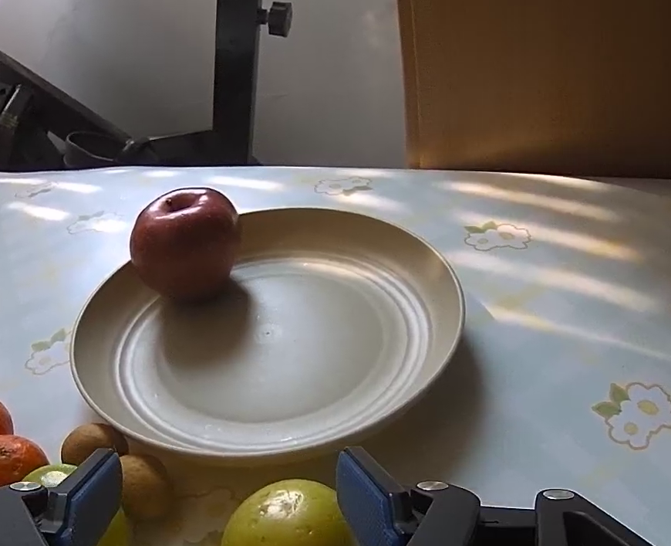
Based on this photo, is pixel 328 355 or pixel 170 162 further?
pixel 170 162

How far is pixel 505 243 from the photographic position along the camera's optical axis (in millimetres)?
368

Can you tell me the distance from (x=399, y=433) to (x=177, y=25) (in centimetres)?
105.6

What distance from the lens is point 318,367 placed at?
0.28 meters

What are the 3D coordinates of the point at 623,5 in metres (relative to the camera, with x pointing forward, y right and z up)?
(0.399, 0.247, 0.221)

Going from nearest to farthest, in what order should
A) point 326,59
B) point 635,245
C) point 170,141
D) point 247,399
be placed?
1. point 247,399
2. point 635,245
3. point 170,141
4. point 326,59

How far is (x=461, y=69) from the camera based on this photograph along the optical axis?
1.520 ft

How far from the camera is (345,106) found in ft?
3.65

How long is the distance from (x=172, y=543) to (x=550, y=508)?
16.6 cm

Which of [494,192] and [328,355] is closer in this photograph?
[328,355]

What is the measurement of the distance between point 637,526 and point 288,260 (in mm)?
245

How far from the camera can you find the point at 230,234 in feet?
1.01

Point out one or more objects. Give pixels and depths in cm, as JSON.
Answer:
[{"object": "yellow-green round fruit", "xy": [290, 544], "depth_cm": 16.1}, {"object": "exercise bike", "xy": [237, 61], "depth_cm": 80.4}, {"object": "cream plate", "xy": [332, 355], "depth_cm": 28.2}, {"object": "red apple", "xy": [185, 242], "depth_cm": 29.4}]

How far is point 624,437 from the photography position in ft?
0.75

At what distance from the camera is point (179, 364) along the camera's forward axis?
284 millimetres

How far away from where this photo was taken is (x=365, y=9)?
3.286 ft

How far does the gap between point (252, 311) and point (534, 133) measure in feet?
1.03

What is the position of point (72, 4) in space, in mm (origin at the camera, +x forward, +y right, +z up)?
(1055, -535, 595)
